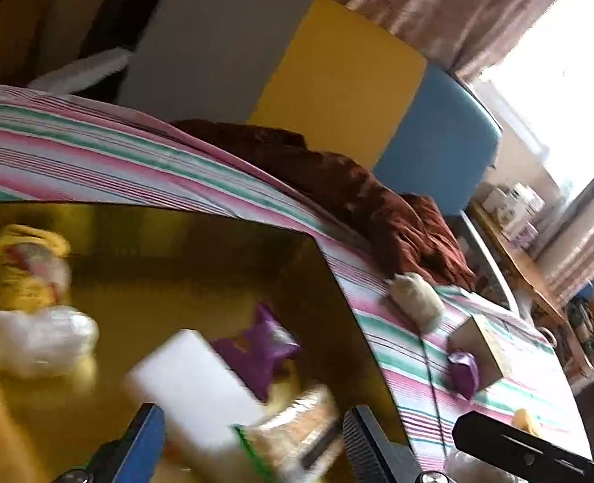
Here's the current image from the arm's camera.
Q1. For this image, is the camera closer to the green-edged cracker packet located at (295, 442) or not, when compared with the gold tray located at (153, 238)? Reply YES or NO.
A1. YES

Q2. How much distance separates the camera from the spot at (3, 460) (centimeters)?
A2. approximately 7.6 cm

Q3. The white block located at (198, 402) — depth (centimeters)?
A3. approximately 16.2 cm

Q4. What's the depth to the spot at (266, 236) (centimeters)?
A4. approximately 30.3 cm

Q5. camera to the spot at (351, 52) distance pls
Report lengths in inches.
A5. approximately 34.5 in

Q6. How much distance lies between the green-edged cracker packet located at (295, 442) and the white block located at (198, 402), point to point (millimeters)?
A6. approximately 61 mm

